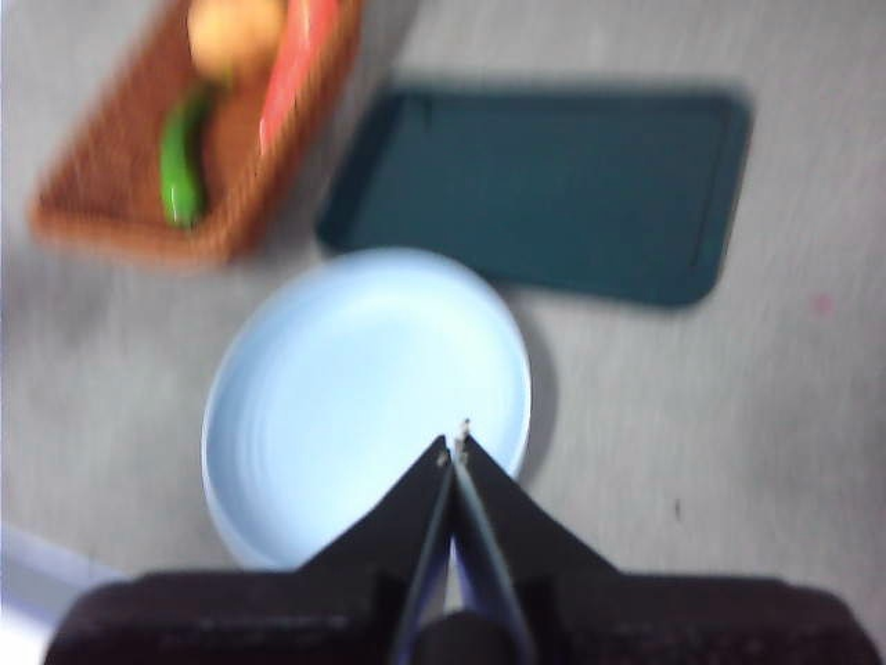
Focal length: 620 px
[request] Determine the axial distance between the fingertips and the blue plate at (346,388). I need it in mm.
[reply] 248 mm
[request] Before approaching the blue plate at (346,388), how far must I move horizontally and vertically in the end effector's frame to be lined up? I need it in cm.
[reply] Left by 6.8 cm, then down by 10.4 cm
